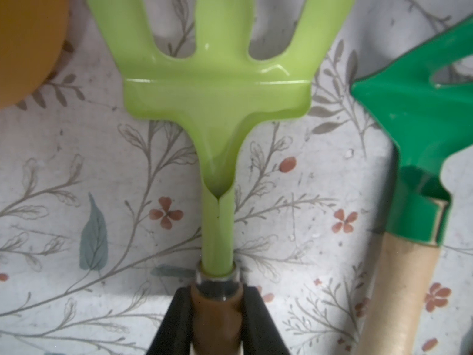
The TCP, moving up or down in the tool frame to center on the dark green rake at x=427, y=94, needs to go 0.081m up.
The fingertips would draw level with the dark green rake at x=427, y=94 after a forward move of 0.021m.
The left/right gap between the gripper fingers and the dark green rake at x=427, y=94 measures 0.081m right.
